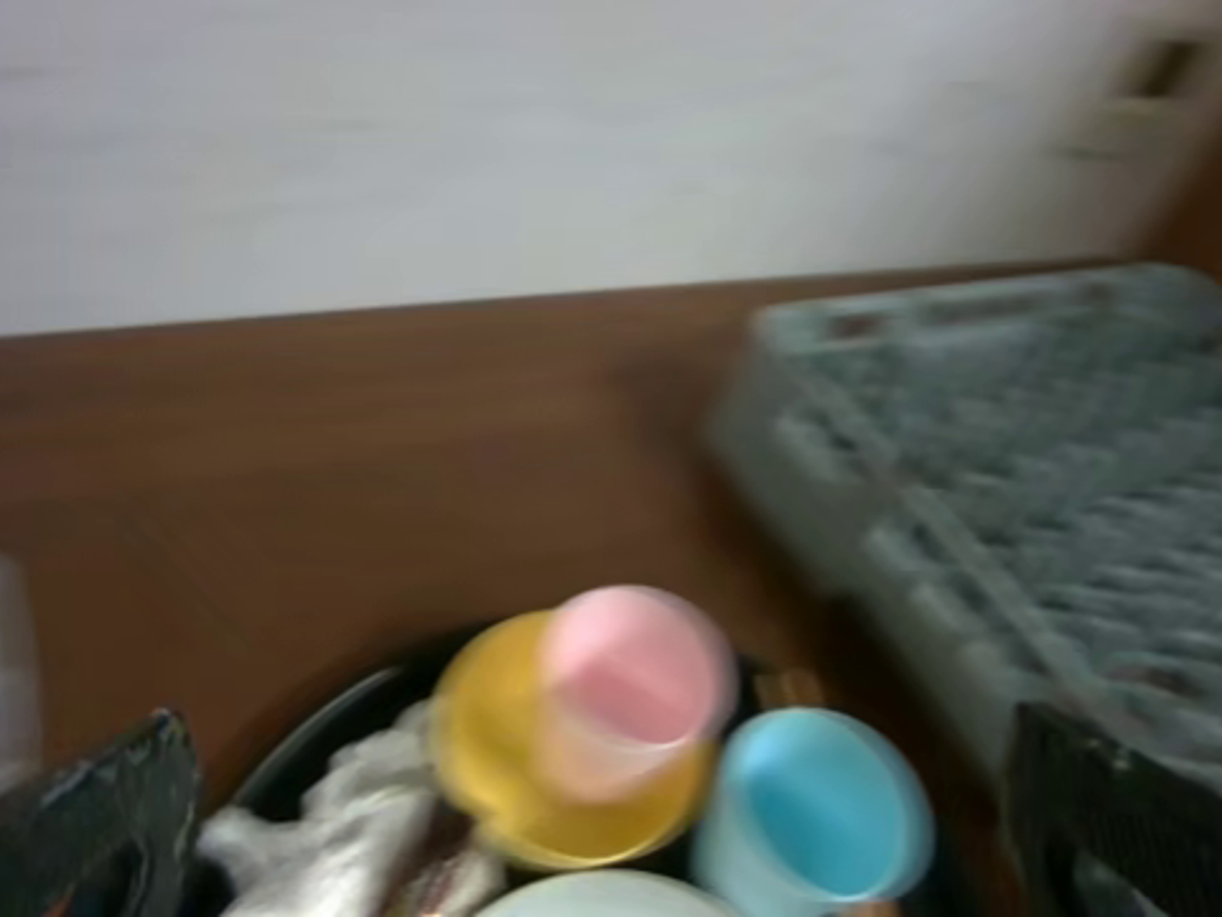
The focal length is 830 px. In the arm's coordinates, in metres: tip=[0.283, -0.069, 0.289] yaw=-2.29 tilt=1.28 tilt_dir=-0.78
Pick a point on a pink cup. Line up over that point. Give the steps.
Pink cup: pixel (635, 650)
Spot straight below the gripper: below the picture
Error right in the picture: about 0.055 m
Error up in the picture: about 0.159 m
Picture right, in the arm's axes = (cos(yaw), sin(yaw)) = (cos(-2.29), sin(-2.29)) = (-0.659, -0.752)
Picture up, in the arm's axes = (-sin(yaw), cos(yaw)) = (0.752, -0.659)
Move = error right * picture right + error up * picture up = 0.055 * (-0.659, -0.752) + 0.159 * (0.752, -0.659) = (0.083, -0.146) m
Goal = tip + move = (0.283, -0.069) + (0.083, -0.146) = (0.366, -0.215) m
Distance to move = sqrt(0.083^2 + (-0.146)^2) = 0.168 m
Lined up before moving (within 0.02 m)? 0.168 >= 0.02, so no
